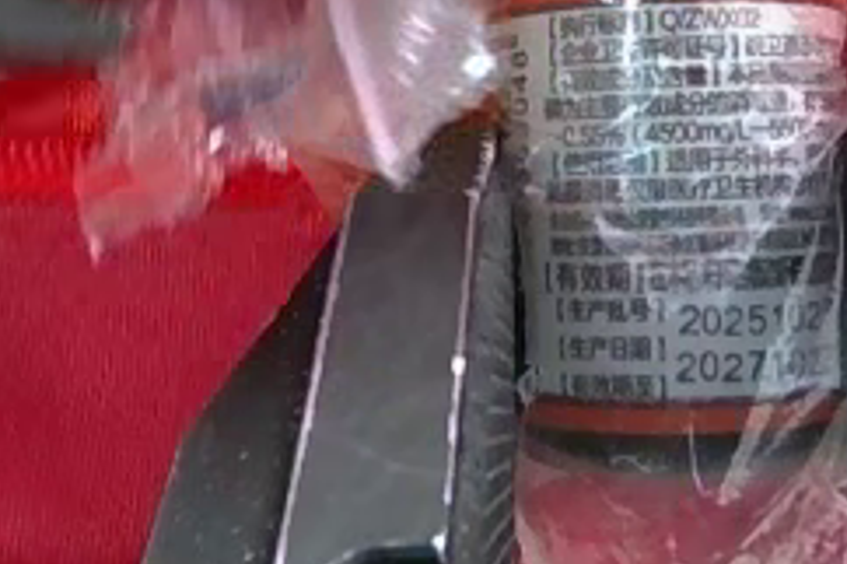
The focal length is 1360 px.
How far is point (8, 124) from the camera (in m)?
0.107
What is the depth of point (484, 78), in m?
0.089
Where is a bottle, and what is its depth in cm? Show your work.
Pixel: (670, 12)
Endpoints: (512, 154), (834, 154)
Apparent size = 834 − 512 = 322 px
Actual size ≈ 2.1 cm
Distance = focal length × actual size ÷ apparent size = 1360 × 2.1 ÷ 322 = 8.9 cm
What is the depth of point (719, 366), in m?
0.084
